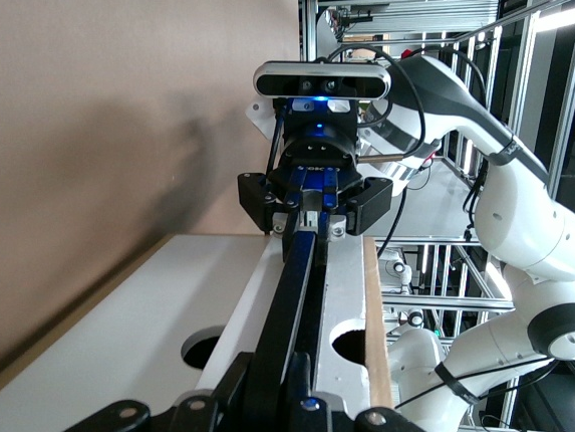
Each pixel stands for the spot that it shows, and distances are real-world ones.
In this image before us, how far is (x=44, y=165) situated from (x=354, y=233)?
218mm

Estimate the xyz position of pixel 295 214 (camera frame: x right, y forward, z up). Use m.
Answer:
(0.006, 0.280, 0.001)

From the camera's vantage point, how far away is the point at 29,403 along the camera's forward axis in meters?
0.200

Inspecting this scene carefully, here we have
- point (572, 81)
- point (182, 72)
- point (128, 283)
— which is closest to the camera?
point (128, 283)

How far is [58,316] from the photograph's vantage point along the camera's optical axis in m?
0.257

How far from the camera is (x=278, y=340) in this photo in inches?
6.13

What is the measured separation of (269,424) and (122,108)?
28.5 cm

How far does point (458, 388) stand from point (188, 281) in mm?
681

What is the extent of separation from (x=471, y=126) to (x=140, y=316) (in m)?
0.439

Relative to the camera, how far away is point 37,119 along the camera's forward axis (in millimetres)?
236

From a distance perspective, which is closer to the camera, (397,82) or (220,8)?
(397,82)

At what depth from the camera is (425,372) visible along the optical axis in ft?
2.611

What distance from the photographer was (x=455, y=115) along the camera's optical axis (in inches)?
18.66

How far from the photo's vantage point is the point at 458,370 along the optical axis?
0.763 metres

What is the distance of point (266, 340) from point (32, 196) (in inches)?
6.86

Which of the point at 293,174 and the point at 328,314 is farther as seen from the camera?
the point at 293,174

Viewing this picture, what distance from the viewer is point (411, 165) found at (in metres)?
0.484

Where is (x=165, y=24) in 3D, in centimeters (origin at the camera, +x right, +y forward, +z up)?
(-12.2, 39.4, 19.1)

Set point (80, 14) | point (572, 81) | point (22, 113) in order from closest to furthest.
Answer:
1. point (22, 113)
2. point (80, 14)
3. point (572, 81)

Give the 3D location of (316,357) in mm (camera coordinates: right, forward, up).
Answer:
(13, 178, -65)

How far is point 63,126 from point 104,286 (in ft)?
0.408

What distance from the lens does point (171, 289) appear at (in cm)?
29.8

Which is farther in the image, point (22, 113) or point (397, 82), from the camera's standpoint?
point (397, 82)
